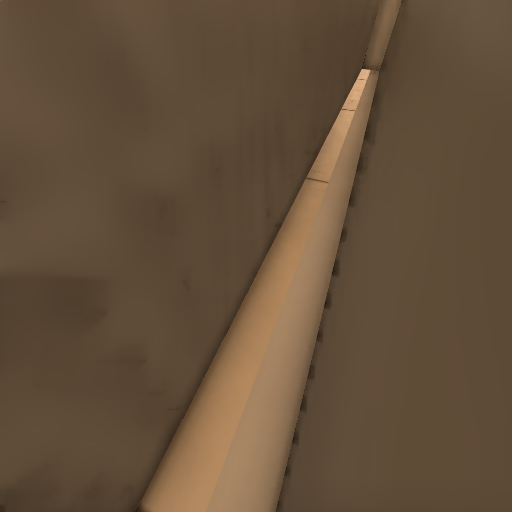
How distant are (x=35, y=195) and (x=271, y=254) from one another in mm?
322

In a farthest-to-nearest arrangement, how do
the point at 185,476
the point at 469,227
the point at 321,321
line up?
1. the point at 321,321
2. the point at 185,476
3. the point at 469,227

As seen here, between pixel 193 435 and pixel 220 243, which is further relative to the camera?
pixel 193 435

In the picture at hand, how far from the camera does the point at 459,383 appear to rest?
0.124 feet

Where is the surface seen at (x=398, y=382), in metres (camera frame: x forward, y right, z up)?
(0.057, 0.034, -0.030)

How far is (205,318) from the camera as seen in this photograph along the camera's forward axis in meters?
0.206

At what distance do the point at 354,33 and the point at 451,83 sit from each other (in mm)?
741

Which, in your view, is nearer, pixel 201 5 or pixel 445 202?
pixel 445 202

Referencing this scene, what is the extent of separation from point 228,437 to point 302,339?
0.399 ft

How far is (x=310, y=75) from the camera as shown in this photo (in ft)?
1.003

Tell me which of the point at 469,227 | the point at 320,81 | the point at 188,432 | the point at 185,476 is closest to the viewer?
the point at 469,227

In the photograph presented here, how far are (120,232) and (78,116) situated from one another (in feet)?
0.131

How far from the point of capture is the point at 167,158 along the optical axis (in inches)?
4.19

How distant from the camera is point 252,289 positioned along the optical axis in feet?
1.079

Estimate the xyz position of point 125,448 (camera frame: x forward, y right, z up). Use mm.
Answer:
(144, -78, -115)

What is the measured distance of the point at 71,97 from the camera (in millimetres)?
65

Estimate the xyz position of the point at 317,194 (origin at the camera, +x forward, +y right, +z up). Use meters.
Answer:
(0.495, 0.126, 0.126)

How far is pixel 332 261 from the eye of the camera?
0.368 meters

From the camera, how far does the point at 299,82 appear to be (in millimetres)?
268

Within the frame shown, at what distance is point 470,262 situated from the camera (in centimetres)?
4.4

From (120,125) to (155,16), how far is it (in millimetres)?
39

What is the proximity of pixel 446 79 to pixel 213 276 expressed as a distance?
171 millimetres
